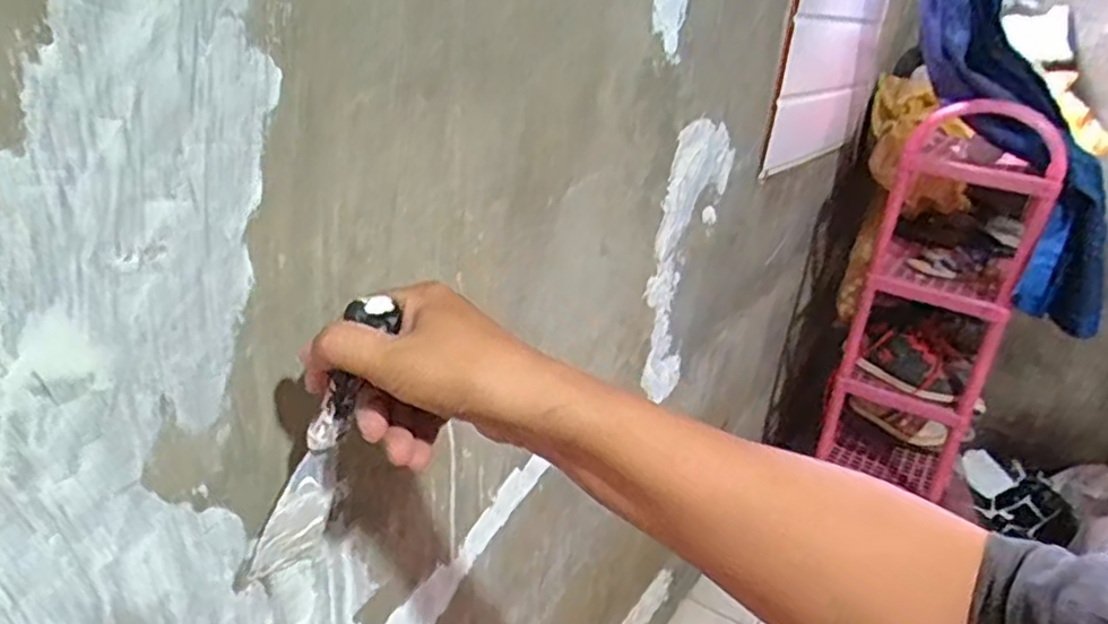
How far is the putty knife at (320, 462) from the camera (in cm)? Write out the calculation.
Edge pixels: (384, 294), (271, 575)
Actual size parallel to the image plane ≈ 17.3 cm
Size in pixels = sqrt((384 - 271)^2 + (575 - 294)^2) = 303 px
Focal length ≈ 740 px
Distance from the camera = focal length * actual size / size in pixels = 740 * 17.3 / 303 = 42.3 cm
